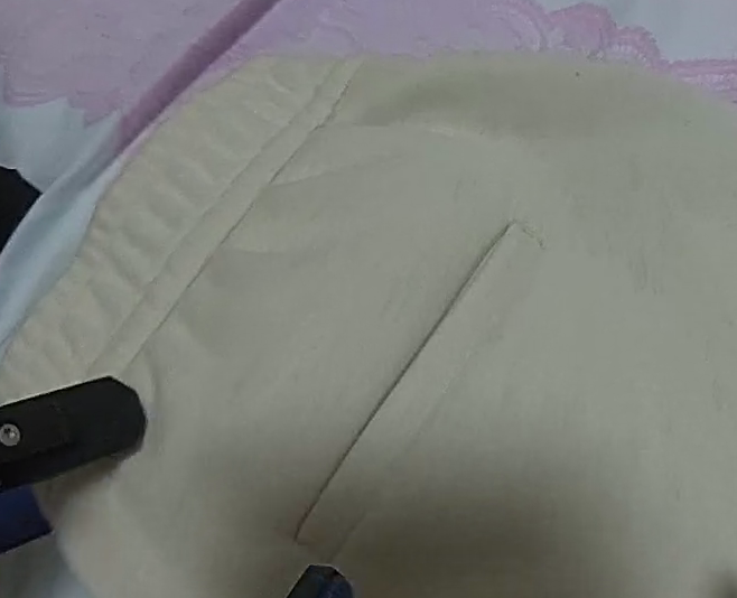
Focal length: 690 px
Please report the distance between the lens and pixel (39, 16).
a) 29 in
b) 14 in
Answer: b
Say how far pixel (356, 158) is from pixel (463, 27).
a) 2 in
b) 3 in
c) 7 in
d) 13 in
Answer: b
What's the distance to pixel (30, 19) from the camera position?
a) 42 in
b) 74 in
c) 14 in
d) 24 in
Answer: c
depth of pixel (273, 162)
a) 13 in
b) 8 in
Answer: b
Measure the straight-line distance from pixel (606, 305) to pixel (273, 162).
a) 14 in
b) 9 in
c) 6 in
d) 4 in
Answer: d
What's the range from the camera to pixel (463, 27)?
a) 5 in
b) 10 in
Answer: b
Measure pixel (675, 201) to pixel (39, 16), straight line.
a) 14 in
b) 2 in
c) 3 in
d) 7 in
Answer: a
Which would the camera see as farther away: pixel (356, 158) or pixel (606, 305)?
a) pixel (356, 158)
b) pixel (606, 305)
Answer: a
